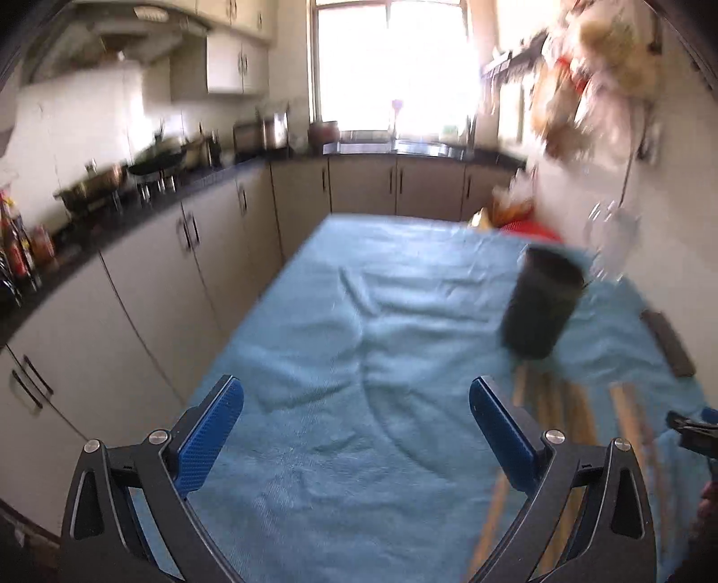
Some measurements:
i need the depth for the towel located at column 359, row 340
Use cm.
Maybe 28.3 centimeters.
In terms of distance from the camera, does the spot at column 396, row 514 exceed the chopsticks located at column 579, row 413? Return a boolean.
false
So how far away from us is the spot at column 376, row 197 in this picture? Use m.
Estimated at 1.446 meters.
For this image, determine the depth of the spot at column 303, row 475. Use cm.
About 16.5 centimeters from the camera.
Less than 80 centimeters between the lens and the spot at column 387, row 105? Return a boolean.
false
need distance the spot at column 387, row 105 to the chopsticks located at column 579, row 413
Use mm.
2097 millimeters
